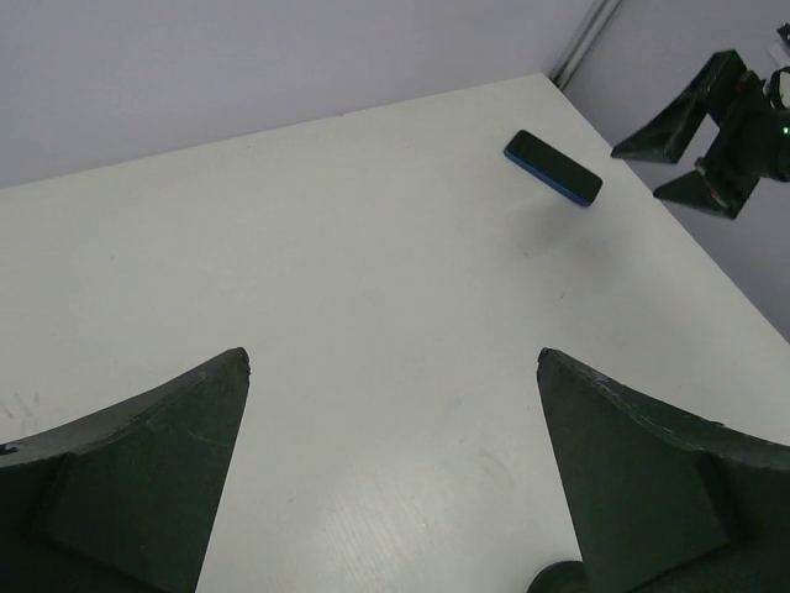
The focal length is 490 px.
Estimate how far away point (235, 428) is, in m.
0.139
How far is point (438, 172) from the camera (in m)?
0.640
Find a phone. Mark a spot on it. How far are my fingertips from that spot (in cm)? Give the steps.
Where the fingertips would meet: at (393, 360), depth ~ 14.9 cm
Phone: at (527, 151), depth ~ 69.8 cm
Ahead = object depth - fingertip depth = 69.8 - 14.9 = 54.9 cm
Right of the fingertips ~ 18.8 cm
Down from the fingertips ~ -23.8 cm
Distance = sqrt(ahead**2 + right**2 + down**2) = sqrt(54.9**2 + 18.8**2 + (-23.8)**2) = 62.7 cm
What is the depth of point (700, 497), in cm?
7.0
